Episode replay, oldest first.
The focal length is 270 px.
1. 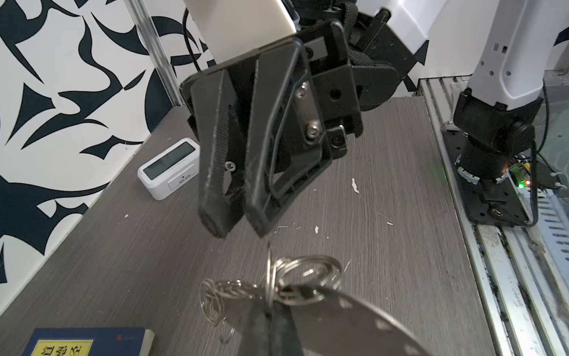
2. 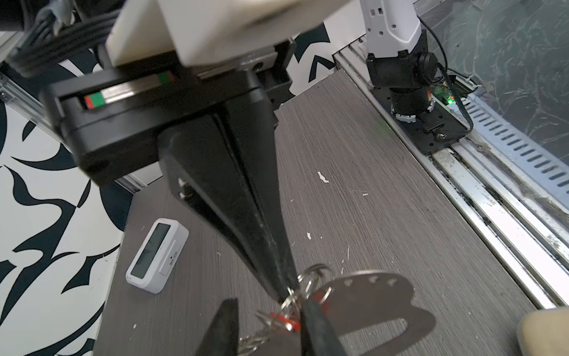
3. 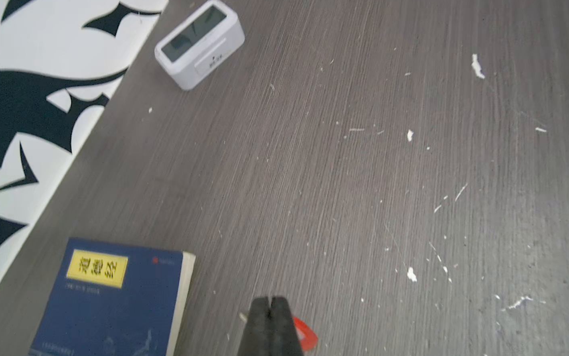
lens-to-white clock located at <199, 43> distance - 38.7 cm
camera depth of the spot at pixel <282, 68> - 38.9 cm
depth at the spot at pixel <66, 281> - 32.7 cm
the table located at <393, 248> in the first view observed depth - 41.4 cm
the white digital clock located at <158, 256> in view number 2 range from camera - 54.1 cm
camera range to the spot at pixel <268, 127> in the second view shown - 10.7 cm
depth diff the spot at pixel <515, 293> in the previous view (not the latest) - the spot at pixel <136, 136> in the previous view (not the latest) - 23.0 cm
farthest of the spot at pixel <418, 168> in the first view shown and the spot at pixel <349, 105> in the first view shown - The spot at pixel <418, 168> in the first view shown
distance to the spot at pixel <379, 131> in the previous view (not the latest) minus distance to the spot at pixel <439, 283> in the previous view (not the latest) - 16.8 cm
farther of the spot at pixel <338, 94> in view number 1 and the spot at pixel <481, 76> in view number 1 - The spot at pixel <481, 76> in view number 1
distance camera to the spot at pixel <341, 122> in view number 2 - 58.0 cm
